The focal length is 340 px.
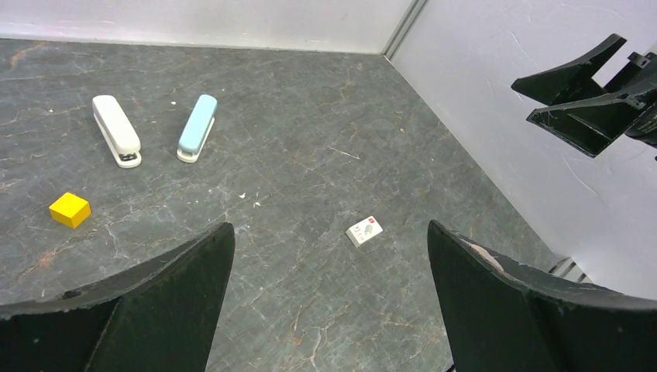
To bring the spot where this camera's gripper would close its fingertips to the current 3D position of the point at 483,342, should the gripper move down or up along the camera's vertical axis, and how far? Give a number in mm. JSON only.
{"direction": "down", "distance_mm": 25}

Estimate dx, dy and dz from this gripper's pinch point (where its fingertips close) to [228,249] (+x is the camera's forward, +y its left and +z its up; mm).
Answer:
(-9, 42, -8)

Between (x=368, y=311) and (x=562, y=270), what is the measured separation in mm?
515

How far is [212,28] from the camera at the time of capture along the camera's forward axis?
0.67m

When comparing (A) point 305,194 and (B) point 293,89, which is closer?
(A) point 305,194

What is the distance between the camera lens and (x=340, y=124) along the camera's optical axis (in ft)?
2.29

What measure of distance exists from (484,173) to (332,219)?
47.1 centimetres

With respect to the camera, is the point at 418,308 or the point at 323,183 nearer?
the point at 418,308

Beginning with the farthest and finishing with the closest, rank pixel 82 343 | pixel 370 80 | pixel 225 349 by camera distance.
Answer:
1. pixel 370 80
2. pixel 225 349
3. pixel 82 343

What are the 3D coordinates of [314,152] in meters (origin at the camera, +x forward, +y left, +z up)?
(0.614, 0.034, 0.064)

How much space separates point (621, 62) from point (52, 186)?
0.92m

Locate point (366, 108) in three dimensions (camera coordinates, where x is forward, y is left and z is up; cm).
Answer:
(77.4, -7.6, 18.2)

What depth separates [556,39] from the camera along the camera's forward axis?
0.69 meters

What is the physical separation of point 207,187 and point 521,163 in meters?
0.70

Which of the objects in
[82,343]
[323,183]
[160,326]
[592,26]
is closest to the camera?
[82,343]

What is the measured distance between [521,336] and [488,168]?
84.3cm

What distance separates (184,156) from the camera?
48.1 cm

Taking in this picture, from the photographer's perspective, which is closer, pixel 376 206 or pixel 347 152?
pixel 376 206

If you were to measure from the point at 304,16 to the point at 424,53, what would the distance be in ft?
1.18

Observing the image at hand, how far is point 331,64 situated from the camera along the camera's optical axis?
0.82 m

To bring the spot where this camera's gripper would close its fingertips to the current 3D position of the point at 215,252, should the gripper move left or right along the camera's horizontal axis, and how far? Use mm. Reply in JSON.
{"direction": "left", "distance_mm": 42}

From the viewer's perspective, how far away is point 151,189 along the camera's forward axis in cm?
44.2

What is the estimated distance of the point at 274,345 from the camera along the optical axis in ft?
1.29

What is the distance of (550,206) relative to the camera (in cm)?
76.7

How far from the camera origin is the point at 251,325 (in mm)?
395

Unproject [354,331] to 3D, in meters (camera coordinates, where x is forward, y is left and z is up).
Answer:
(0.443, -0.027, -0.191)

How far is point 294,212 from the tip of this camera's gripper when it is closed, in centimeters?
37.2
